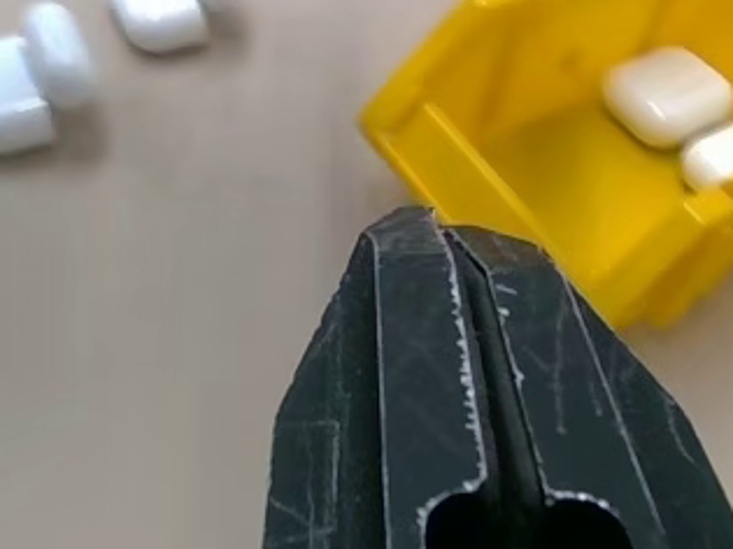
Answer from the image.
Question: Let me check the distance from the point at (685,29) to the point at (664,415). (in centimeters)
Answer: 34.3

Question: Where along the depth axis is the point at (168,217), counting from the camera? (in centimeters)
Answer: 31.5

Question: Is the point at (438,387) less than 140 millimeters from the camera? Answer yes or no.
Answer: yes

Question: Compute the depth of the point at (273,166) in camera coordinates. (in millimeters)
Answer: 333

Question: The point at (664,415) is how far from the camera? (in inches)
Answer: 2.6

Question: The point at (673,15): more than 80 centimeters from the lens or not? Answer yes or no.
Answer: no

